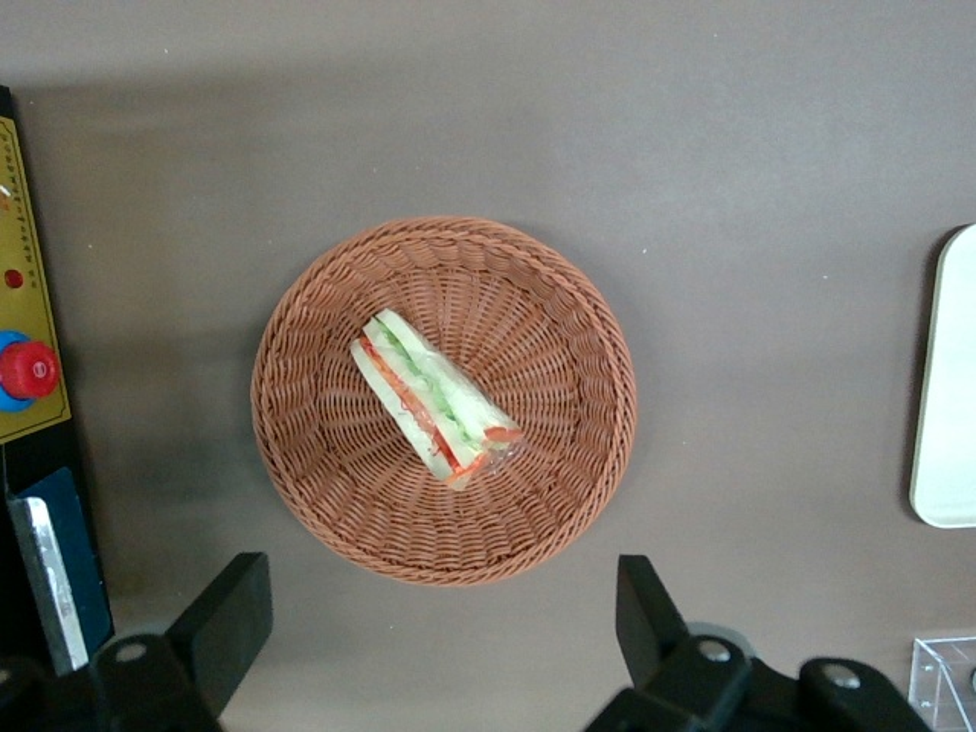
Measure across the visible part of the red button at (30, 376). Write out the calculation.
Physical span ≈ 4.4 cm
Edge pixels: (30, 340), (30, 400)
Span in pixels = 400 - 340 = 60 px
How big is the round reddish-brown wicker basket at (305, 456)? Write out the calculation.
Physical span ≈ 29.2 cm
Edge pixels: (252, 401), (635, 401)
Span in pixels = 635 - 252 = 383 px
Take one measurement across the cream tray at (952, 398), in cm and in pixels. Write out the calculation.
Physical span ≈ 25.1 cm
Edge pixels: (942, 246), (942, 528)
Span in pixels = 528 - 246 = 282 px
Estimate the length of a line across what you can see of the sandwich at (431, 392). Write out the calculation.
Physical span ≈ 5.4 cm
Edge pixels: (399, 425), (455, 369)
Span in pixels = sqrt((455 - 399)^2 + (425 - 369)^2) = 79 px
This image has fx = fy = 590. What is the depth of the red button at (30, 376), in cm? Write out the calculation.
Depth = focal length * physical span / span in pixels = 590 * 4.4 / 60 = 43.3 cm
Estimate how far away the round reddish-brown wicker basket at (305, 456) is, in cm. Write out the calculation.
Depth = focal length * physical span / span in pixels = 590 * 29.2 / 383 = 45.0 cm
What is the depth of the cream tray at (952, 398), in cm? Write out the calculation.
Depth = focal length * physical span / span in pixels = 590 * 25.1 / 282 = 52.5 cm
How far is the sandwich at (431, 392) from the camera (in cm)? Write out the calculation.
Depth = focal length * physical span / span in pixels = 590 * 5.4 / 79 = 40.3 cm
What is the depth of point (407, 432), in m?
0.395
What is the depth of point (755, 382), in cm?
50.4
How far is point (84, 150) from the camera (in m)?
0.457
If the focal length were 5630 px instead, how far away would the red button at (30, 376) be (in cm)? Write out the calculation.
Depth = focal length * physical span / span in pixels = 5630 * 4.4 / 60 = 412.9 cm
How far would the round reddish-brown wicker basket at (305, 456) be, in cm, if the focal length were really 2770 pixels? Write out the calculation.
Depth = focal length * physical span / span in pixels = 2770 * 29.2 / 383 = 211.2 cm
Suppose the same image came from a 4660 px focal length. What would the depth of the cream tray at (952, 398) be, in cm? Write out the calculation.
Depth = focal length * physical span / span in pixels = 4660 * 25.1 / 282 = 414.8 cm
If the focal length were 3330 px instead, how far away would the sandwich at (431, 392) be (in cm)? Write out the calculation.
Depth = focal length * physical span / span in pixels = 3330 * 5.4 / 79 = 227.6 cm
